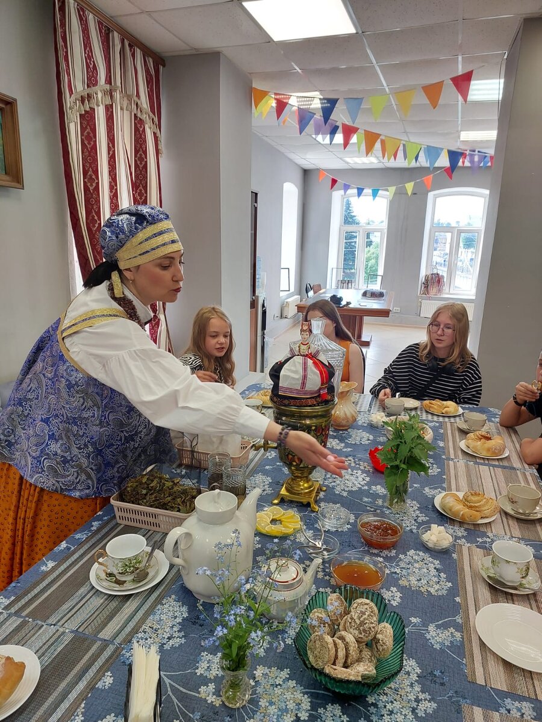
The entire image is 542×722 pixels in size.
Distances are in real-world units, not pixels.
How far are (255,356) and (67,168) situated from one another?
334 cm

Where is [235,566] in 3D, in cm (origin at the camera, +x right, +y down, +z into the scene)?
(-7, 40, 94)

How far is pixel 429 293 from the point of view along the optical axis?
353 inches

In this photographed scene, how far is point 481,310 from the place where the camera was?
3.52m

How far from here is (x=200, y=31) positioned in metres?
3.16

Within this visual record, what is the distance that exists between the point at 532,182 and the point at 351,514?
113 inches

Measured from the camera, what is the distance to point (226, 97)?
3.71 meters

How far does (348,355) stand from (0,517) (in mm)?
1957

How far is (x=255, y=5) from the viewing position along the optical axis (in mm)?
2789

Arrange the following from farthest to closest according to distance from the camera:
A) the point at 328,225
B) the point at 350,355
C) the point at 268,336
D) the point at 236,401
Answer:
the point at 328,225
the point at 268,336
the point at 350,355
the point at 236,401

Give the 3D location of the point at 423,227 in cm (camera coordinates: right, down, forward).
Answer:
(275, -242, 867)

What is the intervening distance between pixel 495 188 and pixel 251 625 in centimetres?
350

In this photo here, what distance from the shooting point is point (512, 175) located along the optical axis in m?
3.19

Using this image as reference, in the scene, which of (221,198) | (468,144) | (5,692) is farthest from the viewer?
(468,144)

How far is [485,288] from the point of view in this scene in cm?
342

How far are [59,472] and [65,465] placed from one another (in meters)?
0.03

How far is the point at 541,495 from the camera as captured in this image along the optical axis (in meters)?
1.40

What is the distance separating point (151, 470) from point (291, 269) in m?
8.09

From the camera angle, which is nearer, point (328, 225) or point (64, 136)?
point (64, 136)

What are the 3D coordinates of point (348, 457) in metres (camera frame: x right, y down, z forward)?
(0.27, 0.34, 1.68)

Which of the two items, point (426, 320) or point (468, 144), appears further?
point (426, 320)

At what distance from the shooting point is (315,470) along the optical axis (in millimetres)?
1498
